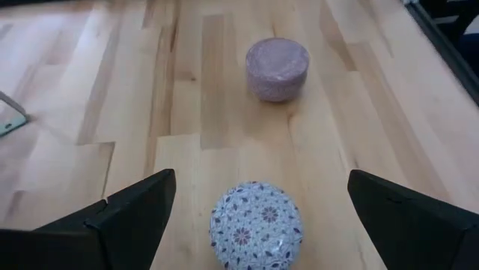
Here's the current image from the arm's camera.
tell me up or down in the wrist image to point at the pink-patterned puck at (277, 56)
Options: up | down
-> up
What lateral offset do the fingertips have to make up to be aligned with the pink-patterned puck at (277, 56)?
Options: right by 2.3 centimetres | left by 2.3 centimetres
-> right by 2.3 centimetres
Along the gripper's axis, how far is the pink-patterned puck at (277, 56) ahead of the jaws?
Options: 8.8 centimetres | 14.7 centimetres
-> 14.7 centimetres
